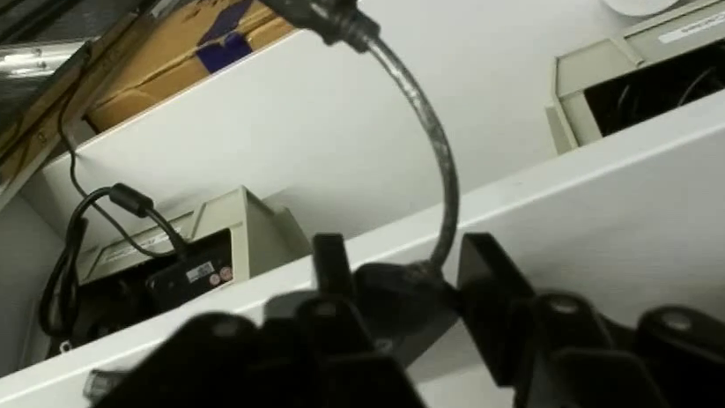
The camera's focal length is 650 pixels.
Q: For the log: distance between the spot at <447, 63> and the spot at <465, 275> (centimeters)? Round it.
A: 39
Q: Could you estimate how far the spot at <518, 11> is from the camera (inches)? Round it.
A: 20
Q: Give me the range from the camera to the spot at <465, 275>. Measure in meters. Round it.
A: 0.17
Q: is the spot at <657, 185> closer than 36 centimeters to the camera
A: Yes.
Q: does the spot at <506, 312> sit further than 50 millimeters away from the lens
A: Yes.
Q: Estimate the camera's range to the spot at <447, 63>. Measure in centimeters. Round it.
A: 54
